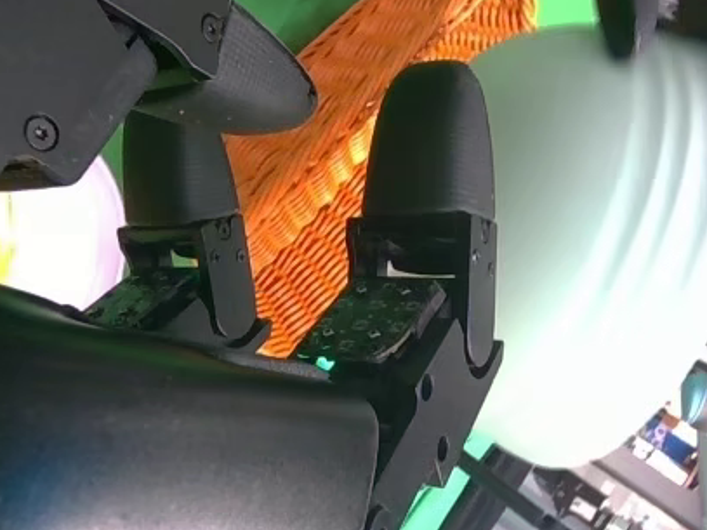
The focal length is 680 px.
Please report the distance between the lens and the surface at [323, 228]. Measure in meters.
about 0.493 m

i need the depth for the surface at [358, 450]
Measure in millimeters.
about 103 mm

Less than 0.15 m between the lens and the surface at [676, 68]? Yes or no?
no

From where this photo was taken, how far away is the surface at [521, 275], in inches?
about 9.0 in

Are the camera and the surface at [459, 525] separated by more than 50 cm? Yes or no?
yes

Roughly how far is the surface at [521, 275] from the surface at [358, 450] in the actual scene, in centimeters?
about 14.0 cm

